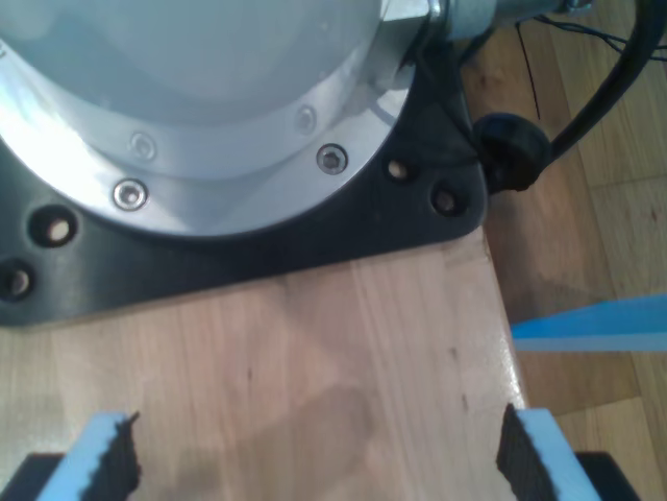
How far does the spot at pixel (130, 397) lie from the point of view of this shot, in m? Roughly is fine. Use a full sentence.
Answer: The distance between the lens and the spot at pixel (130, 397) is 0.17 m.
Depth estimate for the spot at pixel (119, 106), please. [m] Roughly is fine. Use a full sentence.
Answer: Relative to the camera, the spot at pixel (119, 106) sits at a depth of 0.09 m.
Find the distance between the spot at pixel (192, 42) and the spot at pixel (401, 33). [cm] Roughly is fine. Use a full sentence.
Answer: Taking depth into account, the spot at pixel (192, 42) and the spot at pixel (401, 33) are 5 cm apart.
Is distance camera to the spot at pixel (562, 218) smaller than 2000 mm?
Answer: yes
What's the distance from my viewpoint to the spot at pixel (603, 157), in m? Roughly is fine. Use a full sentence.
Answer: Along the camera's viewing axis, the spot at pixel (603, 157) is 1.02 m out.
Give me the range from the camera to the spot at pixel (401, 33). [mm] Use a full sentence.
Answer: Seen from the camera, the spot at pixel (401, 33) lies at a depth of 120 mm.
